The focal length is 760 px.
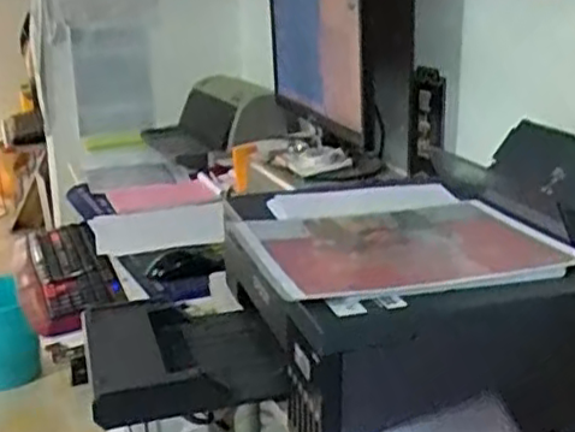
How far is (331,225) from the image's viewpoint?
865 millimetres

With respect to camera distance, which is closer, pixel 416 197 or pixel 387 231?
pixel 387 231

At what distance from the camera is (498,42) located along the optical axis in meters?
1.198

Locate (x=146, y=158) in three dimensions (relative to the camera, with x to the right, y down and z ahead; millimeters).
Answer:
(-376, -154, 2023)

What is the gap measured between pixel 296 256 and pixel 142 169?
4.357 ft

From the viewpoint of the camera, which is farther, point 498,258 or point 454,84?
point 454,84

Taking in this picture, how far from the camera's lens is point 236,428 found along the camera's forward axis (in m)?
1.244

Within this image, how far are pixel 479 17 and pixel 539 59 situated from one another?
4.58 inches

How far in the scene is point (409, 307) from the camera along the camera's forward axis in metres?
0.653

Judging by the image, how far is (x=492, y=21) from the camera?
1189mm

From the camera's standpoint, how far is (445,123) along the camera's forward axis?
1.246 metres

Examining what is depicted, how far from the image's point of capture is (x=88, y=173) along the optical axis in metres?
2.005

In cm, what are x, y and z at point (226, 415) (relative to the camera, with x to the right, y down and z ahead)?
(-9.6, 31.5, 121.3)

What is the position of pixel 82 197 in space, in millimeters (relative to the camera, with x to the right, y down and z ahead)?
(-478, -42, 1776)

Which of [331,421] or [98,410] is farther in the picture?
[98,410]

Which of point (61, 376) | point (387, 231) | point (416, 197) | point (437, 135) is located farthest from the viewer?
point (61, 376)

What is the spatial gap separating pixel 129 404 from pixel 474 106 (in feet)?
2.547

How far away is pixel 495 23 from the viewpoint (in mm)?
1189

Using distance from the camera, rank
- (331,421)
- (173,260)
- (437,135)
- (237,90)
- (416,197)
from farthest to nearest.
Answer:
(237,90) → (437,135) → (173,260) → (416,197) → (331,421)

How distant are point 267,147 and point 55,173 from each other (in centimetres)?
95.5

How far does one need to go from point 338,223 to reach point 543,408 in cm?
29.2

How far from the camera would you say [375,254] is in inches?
30.33

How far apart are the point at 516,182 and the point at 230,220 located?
1.167 ft
